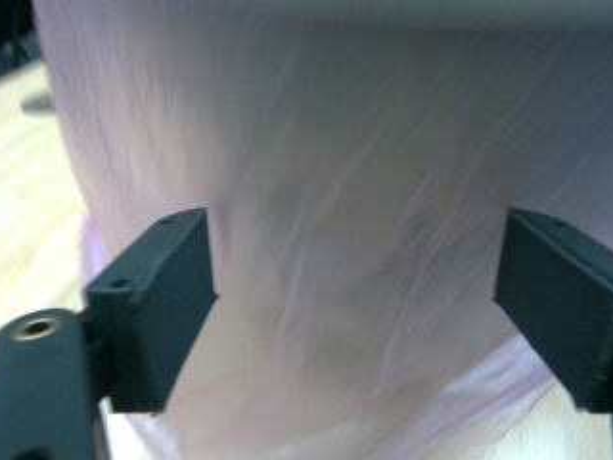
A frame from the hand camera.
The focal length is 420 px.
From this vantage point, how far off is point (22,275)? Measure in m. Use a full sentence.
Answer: The depth of point (22,275) is 0.275 m.
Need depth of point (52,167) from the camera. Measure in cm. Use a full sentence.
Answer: The camera sees point (52,167) at a depth of 35.8 cm.
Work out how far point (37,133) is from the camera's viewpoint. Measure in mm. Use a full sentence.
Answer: The estimated depth of point (37,133) from the camera is 398 mm.
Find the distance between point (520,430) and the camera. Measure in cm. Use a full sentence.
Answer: The distance between the lens and point (520,430) is 19.7 cm.
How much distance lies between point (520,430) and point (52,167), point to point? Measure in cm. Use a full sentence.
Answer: The segment joining point (520,430) and point (52,167) has a length of 38.7 cm.
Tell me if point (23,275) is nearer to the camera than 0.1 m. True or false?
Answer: False
